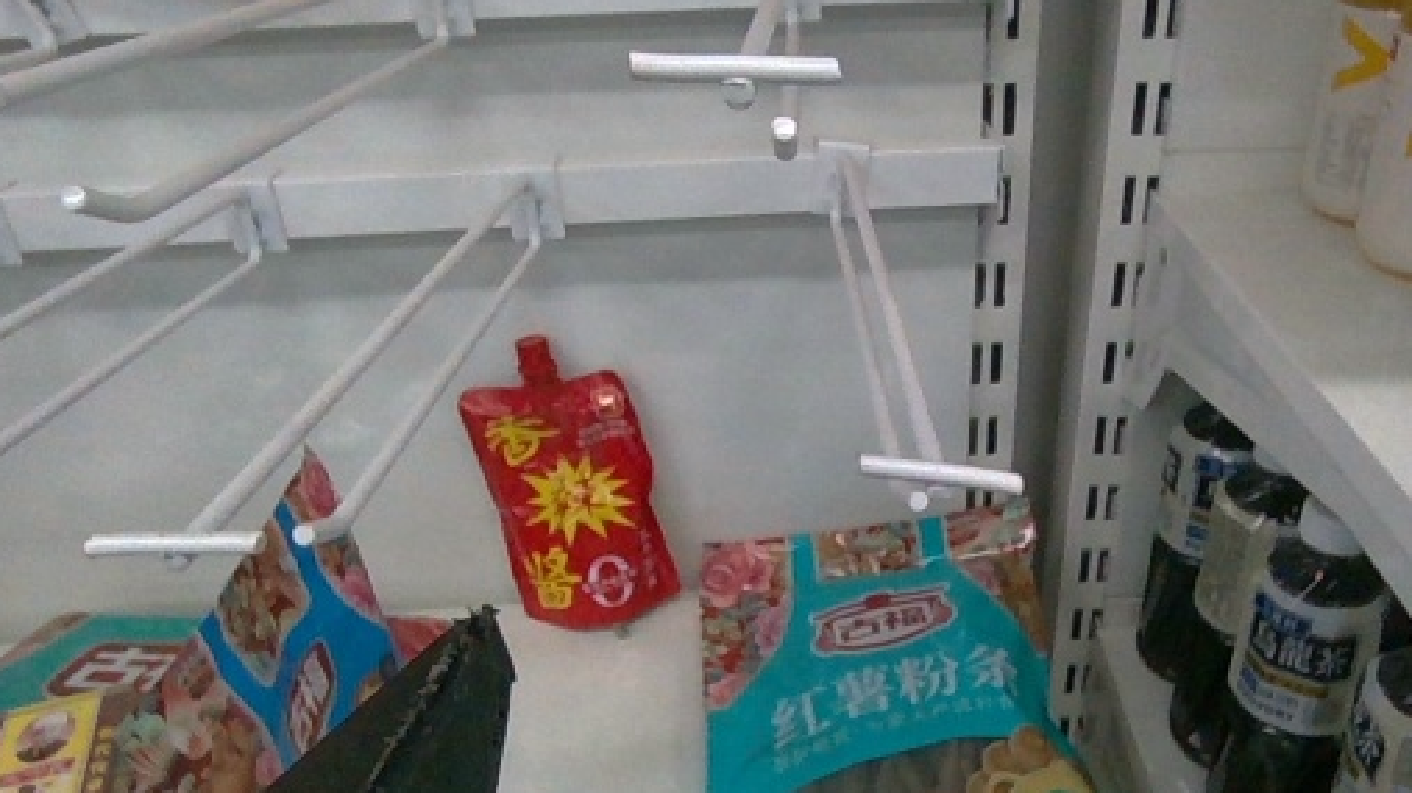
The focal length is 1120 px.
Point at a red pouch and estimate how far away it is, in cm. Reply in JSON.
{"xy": [563, 516], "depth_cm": 62.7}
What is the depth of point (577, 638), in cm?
64.9
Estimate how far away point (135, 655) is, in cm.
59.6
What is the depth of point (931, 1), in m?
0.503
